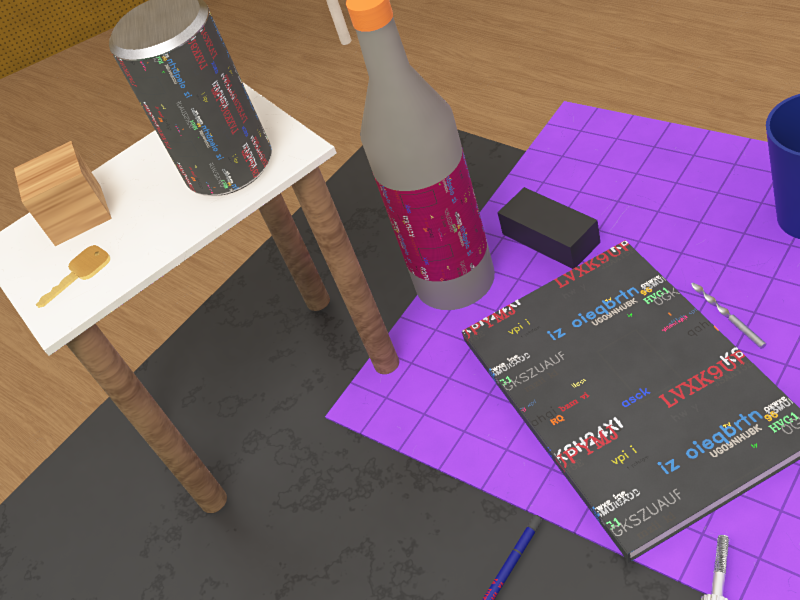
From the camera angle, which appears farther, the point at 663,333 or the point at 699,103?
the point at 699,103

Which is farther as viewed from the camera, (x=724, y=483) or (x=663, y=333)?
(x=663, y=333)

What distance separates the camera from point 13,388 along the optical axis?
1957 millimetres

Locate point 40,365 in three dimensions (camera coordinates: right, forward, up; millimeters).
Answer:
(-744, 1982, -136)

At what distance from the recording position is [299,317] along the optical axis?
91.5 centimetres

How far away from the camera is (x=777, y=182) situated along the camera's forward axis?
2.594ft

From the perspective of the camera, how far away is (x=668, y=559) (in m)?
0.670

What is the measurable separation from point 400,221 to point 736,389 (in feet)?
0.972

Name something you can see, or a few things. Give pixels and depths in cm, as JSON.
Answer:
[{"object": "key", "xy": [80, 270], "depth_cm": 64.2}]

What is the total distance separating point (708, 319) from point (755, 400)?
9.6 cm

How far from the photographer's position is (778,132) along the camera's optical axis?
0.795 m

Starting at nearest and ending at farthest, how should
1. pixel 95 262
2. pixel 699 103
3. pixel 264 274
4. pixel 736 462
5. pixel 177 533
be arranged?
1. pixel 95 262
2. pixel 736 462
3. pixel 177 533
4. pixel 264 274
5. pixel 699 103

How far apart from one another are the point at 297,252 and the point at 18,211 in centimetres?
173.8

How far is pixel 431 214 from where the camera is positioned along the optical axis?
78.0cm

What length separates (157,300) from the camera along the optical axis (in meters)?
2.021

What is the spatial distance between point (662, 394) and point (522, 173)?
1.018ft

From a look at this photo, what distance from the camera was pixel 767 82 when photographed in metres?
1.985

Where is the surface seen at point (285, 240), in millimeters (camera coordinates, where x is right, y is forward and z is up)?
(-101, 841, 52)
